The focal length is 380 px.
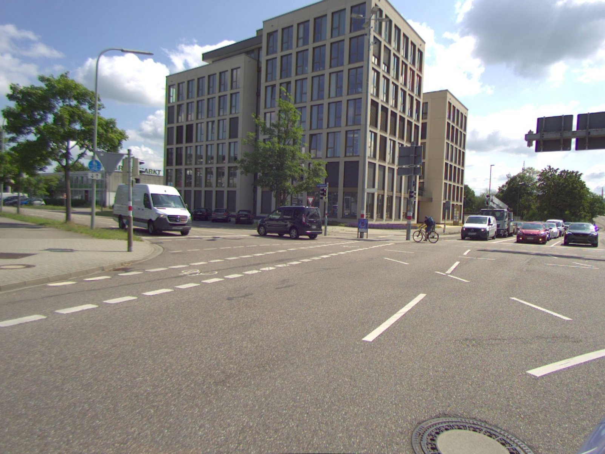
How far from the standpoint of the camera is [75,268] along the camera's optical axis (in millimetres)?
8590

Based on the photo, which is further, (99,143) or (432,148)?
(432,148)

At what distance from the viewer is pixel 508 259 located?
42.3ft

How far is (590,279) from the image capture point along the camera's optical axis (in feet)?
30.0

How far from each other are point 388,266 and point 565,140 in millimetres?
15131

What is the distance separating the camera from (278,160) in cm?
3348

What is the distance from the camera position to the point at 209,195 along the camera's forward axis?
197ft

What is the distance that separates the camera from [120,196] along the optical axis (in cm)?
2284

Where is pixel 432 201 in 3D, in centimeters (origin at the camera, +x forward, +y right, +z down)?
(6637, 2336, -440)

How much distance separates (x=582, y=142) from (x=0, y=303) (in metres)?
23.2

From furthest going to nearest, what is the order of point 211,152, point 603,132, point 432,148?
point 432,148 → point 211,152 → point 603,132

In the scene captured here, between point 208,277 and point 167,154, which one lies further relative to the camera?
point 167,154

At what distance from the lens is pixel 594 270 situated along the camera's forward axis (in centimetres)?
1072

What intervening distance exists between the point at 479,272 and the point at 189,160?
194 feet

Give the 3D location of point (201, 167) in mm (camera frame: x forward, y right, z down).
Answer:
(60564, -15977, -9187)

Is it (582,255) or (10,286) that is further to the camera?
(582,255)

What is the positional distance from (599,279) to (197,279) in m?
9.88

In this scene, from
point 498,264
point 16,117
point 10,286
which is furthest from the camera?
point 16,117

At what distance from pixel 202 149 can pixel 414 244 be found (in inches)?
1895

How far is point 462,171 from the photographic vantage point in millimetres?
73842

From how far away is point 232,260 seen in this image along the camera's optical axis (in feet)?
36.1

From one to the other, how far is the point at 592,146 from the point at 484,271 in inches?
542

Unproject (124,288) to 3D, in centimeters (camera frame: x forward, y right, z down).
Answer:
(696, -319, 107)
